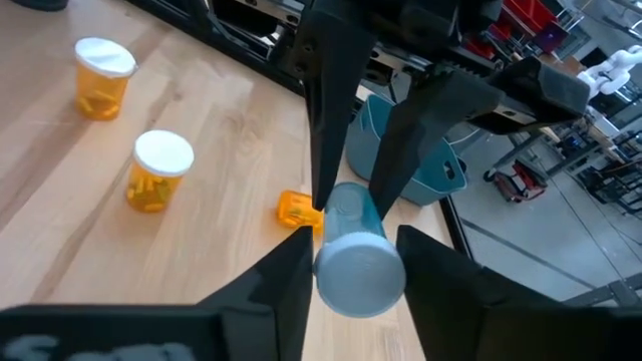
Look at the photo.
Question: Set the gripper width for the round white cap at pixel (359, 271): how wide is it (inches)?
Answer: 1.0

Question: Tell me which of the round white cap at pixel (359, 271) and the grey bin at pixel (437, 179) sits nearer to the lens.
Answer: round white cap

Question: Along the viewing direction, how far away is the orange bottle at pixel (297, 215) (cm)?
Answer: 36.5

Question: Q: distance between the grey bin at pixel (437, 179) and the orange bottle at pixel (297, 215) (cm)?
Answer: 32.6

